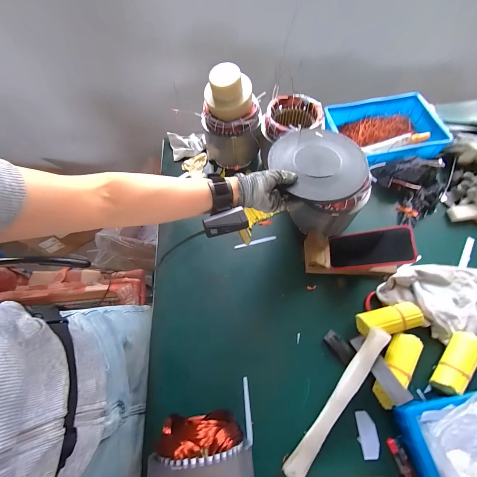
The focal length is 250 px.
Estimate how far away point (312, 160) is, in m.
0.499
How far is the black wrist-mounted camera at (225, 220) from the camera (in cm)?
39.7
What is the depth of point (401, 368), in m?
0.454
